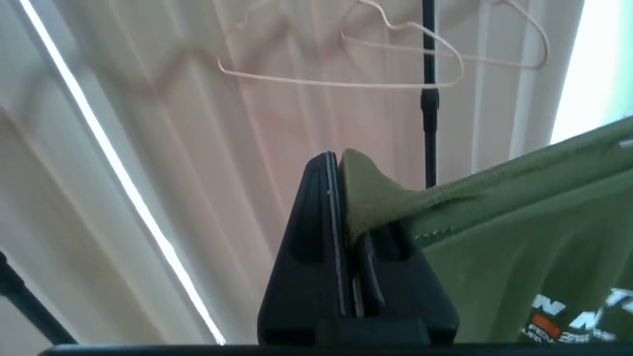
<question>Looking at this photo, what's the depth of pixel (x=549, y=32)? In m, please. Reply in plain English.</question>
<answer>The distance between the lens and pixel (x=549, y=32) is 0.933 m.</answer>
<question>Who's farther from the camera here, pixel (x=209, y=73) or pixel (x=446, y=117)? Reply in plain English.</question>
<answer>Between pixel (x=209, y=73) and pixel (x=446, y=117), the greater distance from the camera belongs to pixel (x=446, y=117).</answer>
<question>Say how far pixel (x=221, y=161) is from pixel (x=90, y=217). In m, please. Reply in plain English.</question>
<answer>From pixel (x=221, y=161) to pixel (x=90, y=217) it is 0.250 m.</answer>
<question>Is it pixel (x=149, y=60) or pixel (x=221, y=161) that's farther from the camera? Reply in plain English.</question>
<answer>From the camera's viewpoint, the farther of pixel (x=149, y=60) and pixel (x=221, y=161) is pixel (x=221, y=161).</answer>
<question>From where this photo was taken, how far away is pixel (x=90, y=217)? In m, please. Reply in plain English.</question>
<answer>From the viewpoint of this photo, pixel (x=90, y=217) is 0.573 m away.</answer>
